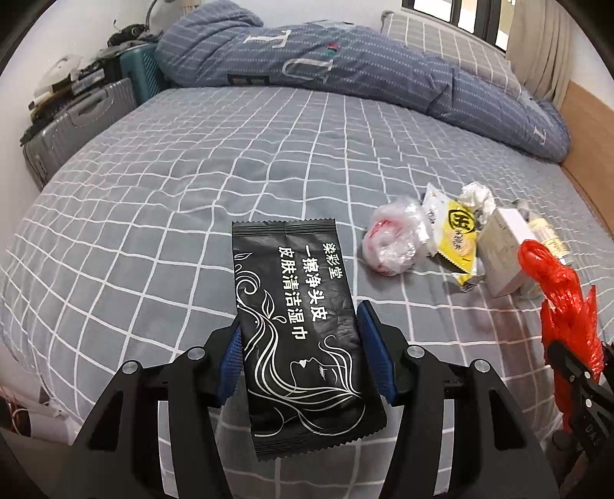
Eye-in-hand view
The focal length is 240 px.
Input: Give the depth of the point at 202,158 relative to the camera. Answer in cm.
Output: Approx. 29.8 centimeters.
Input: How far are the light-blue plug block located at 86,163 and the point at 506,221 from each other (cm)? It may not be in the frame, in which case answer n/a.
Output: n/a
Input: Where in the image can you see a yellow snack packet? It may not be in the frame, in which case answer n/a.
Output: 459,240
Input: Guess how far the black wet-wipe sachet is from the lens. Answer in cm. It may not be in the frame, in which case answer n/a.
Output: Approx. 10.3 centimeters.
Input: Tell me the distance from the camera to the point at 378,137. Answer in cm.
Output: Approx. 40.1 centimeters.
